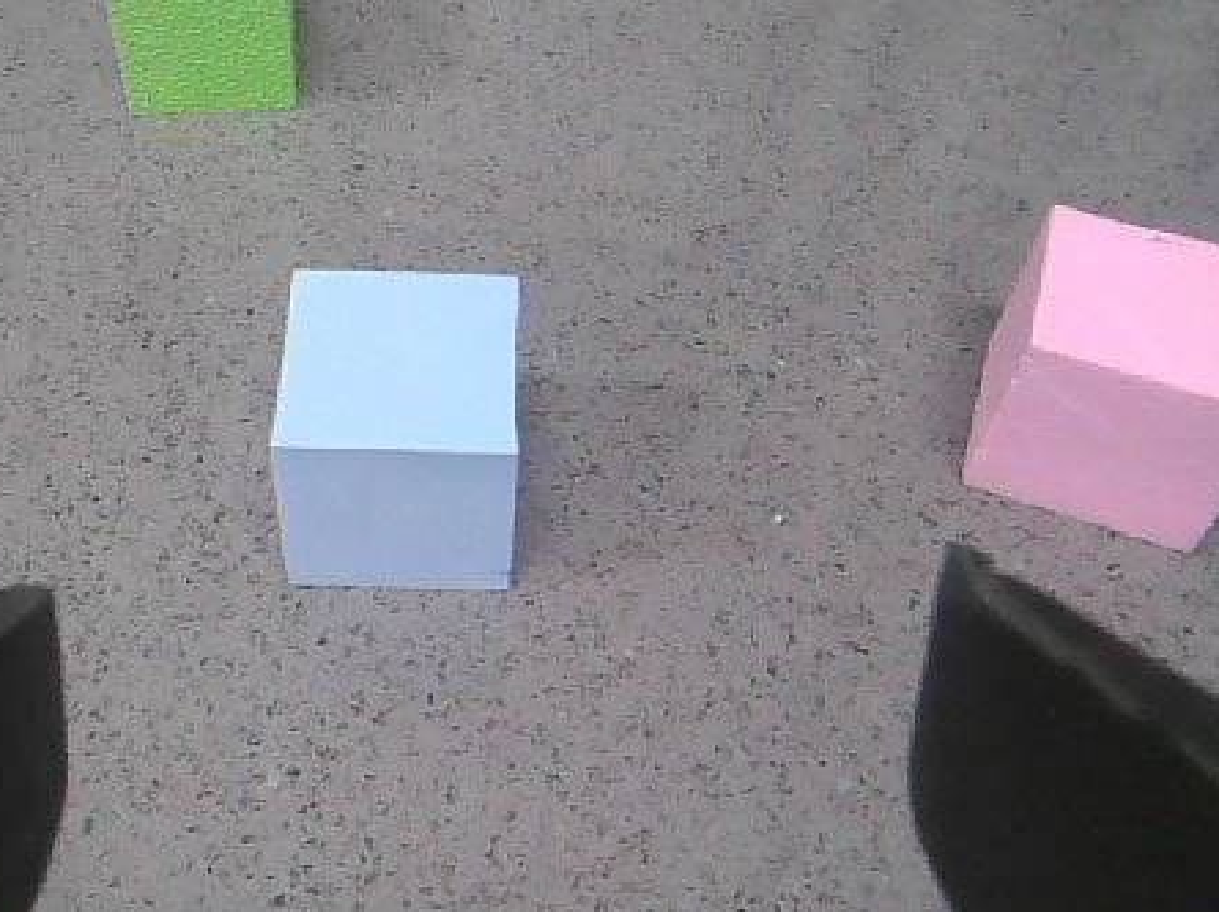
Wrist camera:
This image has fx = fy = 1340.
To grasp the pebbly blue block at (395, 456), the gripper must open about 5.8 cm.
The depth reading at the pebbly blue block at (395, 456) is 31.8 cm.
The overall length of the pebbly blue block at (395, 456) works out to 8.3 cm.
